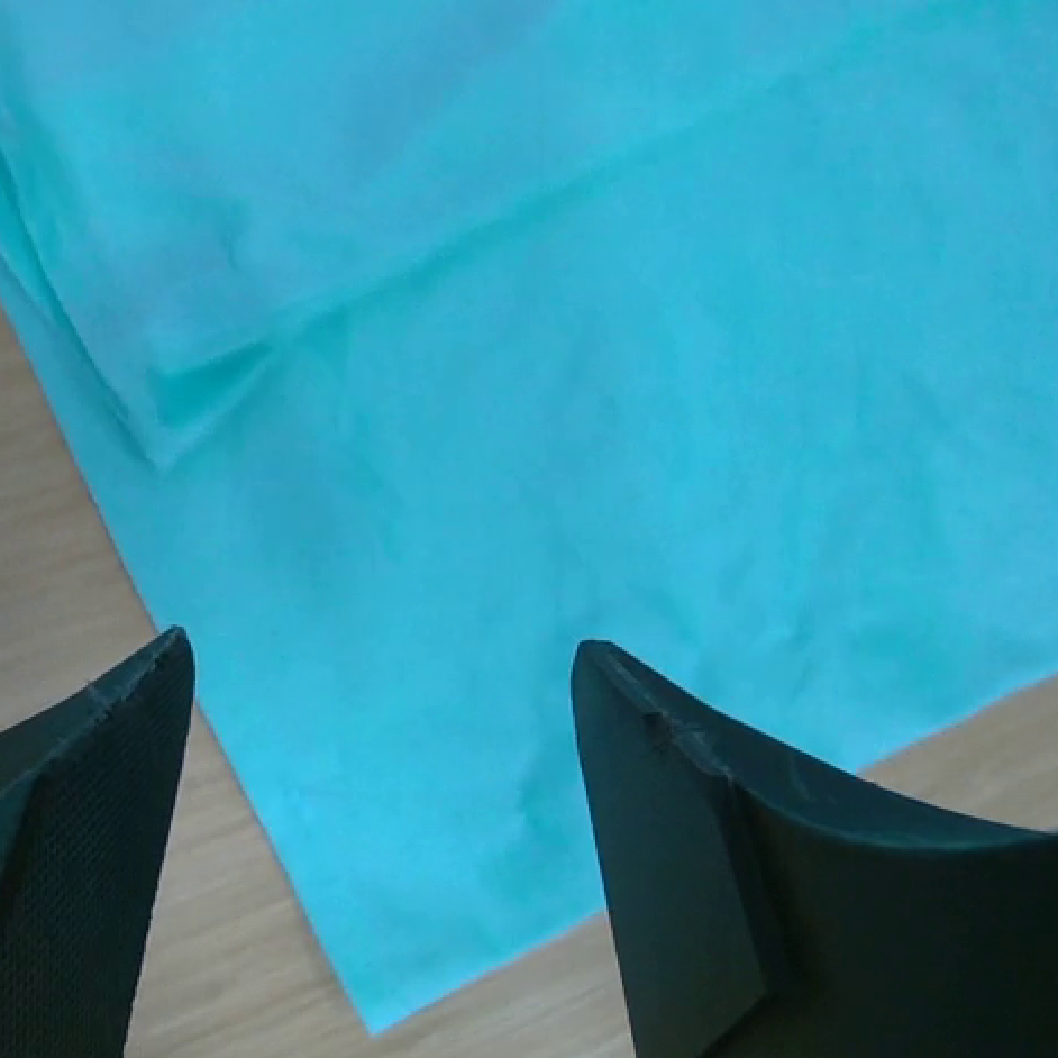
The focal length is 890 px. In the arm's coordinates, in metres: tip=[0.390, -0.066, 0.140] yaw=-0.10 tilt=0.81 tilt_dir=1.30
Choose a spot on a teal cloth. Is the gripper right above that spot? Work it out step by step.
Teal cloth: at (468, 335)
Spot straight below the gripper: (320, 568)
Error right in the picture: about 0.046 m
Error up in the picture: about 0.072 m
Picture right, in the arm's axes = (cos(yaw), sin(yaw)) = (cos(-0.10), sin(-0.10)) = (0.995, -0.100)
Picture up, in the arm's axes = (-sin(yaw), cos(yaw)) = (0.100, 0.995)
Move = error right * picture right + error up * picture up = 0.046 * (0.995, -0.100) + 0.072 * (0.100, 0.995) = (0.053, 0.067) m
Target = tip + move = (0.390, -0.066) + (0.053, 0.067) = (0.443, 0.001) m
Length of the move = sqrt(0.053^2 + 0.067^2) = 0.085 m
Lined up (within 0.02 m)? 0.085 >= 0.02, so no
